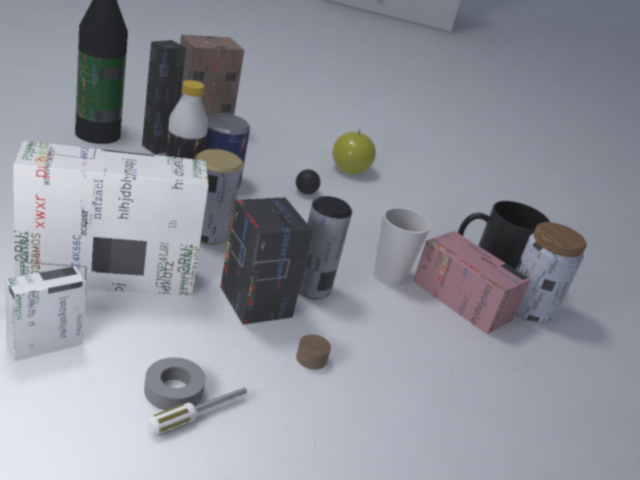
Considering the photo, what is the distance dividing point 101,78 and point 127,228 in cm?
41.9

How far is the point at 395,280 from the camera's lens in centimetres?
102.7

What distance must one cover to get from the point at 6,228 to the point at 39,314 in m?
0.266

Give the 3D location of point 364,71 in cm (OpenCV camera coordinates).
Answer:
(11.7, -44.2, 189.0)

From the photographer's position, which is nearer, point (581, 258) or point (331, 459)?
point (331, 459)

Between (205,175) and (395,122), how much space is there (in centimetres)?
83.9

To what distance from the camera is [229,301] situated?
918 mm

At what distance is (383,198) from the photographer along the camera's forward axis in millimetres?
1270

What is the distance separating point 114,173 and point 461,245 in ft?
1.612

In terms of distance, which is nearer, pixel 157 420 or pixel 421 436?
pixel 157 420

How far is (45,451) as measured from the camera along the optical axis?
0.669 meters

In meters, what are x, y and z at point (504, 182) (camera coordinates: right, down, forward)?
(0.371, -0.116, 1.447)

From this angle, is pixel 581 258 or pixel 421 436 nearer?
pixel 421 436

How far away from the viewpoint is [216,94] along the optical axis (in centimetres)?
127.6

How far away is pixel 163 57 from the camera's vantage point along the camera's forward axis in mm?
1144

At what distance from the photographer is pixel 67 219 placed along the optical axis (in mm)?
828

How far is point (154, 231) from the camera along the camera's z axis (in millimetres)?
856
